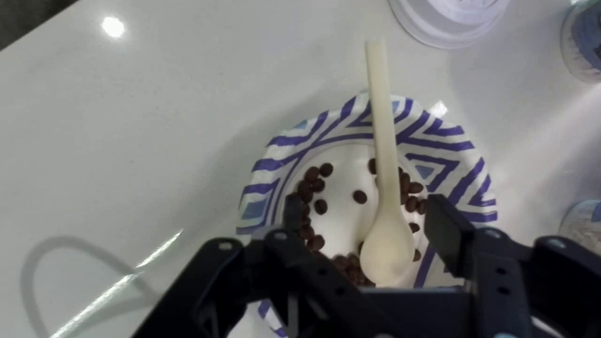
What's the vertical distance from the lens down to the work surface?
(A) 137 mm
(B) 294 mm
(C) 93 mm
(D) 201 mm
(D)

